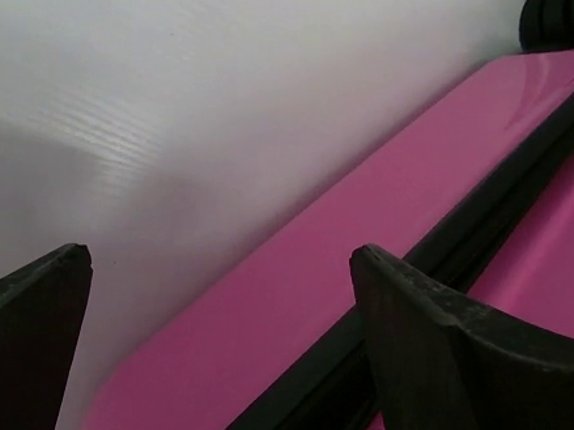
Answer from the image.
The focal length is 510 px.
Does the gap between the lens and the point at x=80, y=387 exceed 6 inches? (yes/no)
yes

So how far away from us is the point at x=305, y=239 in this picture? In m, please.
0.248 meters

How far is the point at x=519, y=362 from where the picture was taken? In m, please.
0.069 meters

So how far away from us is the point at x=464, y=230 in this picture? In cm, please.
20.9 centimeters

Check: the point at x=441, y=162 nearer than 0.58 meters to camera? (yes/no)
yes

